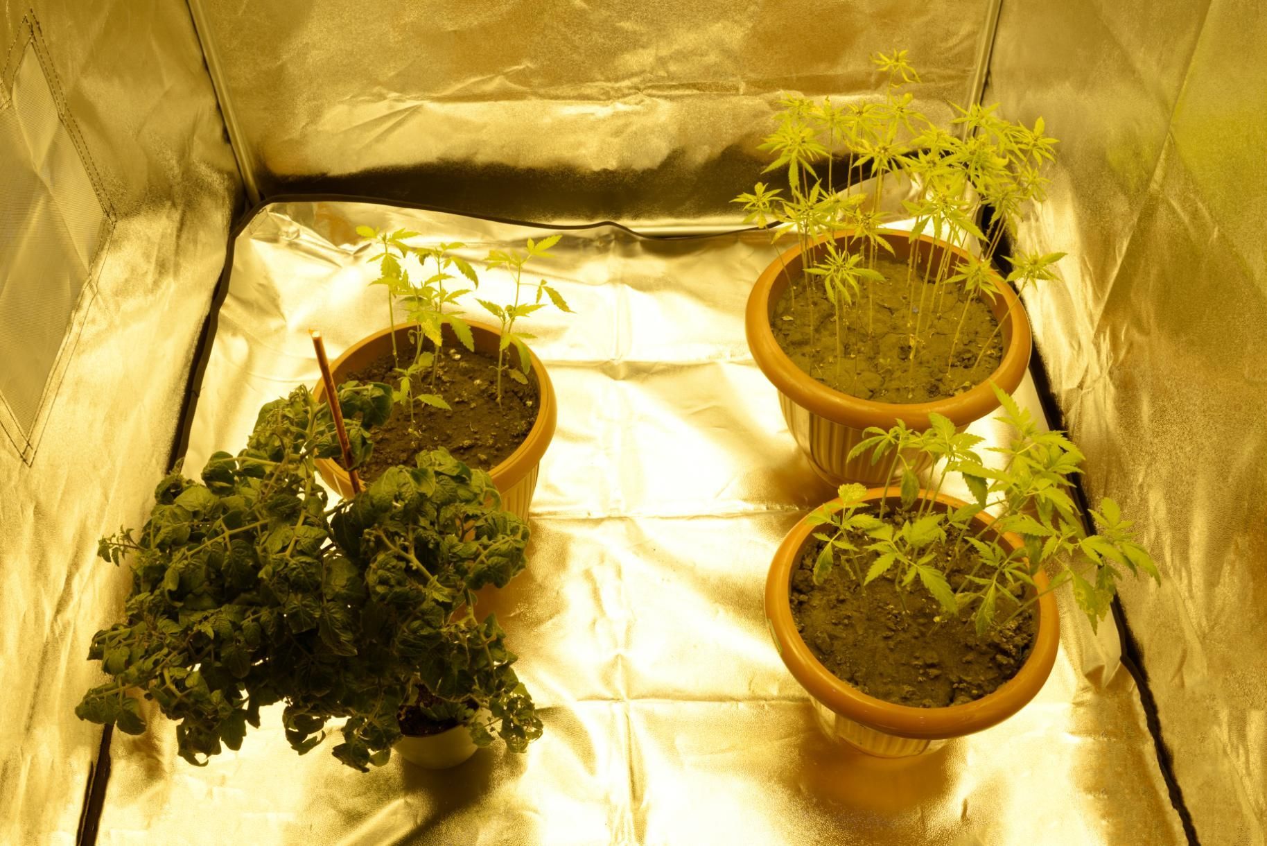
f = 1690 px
the wooden plant stake camera distance: 4ft
camera depth of the small white pot located at (437, 749): 5ft
the potted plant located at (318, 601) z-depth: 4ft
range to the plastic flower pot located at (882, 714): 5ft
estimated depth of the spot at pixel (156, 648): 4ft
the spot at pixel (1263, 697) z-depth: 5ft
distance from camera to the spot at pixel (493, 421): 6ft
